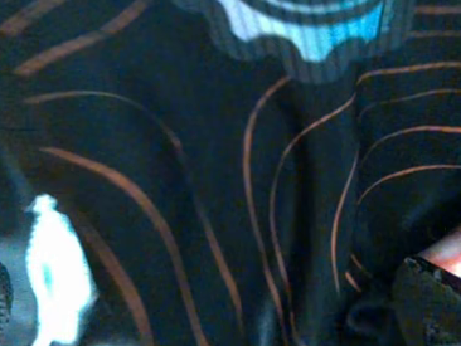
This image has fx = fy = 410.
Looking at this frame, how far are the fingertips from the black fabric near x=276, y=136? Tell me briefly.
Distance is 0.039 m.

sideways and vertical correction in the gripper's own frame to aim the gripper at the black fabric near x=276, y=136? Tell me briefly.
You'd move 0.019 m to the right and 0.028 m up.

